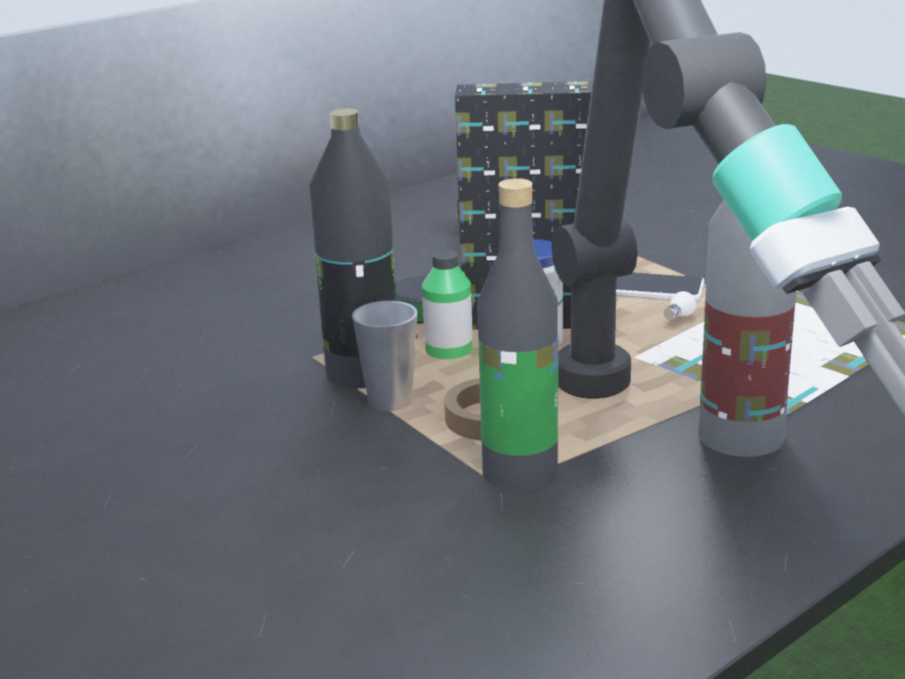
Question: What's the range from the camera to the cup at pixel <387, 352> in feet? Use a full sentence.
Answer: The camera sees the cup at pixel <387, 352> at a depth of 4.5 feet.

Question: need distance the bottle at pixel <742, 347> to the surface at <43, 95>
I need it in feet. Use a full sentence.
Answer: As the crow flies, the bottle at pixel <742, 347> to the surface at <43, 95> is 3.2 feet.

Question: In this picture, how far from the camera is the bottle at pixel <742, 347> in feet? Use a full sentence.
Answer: The z-distance from the camera to the bottle at pixel <742, 347> is 4.1 feet.

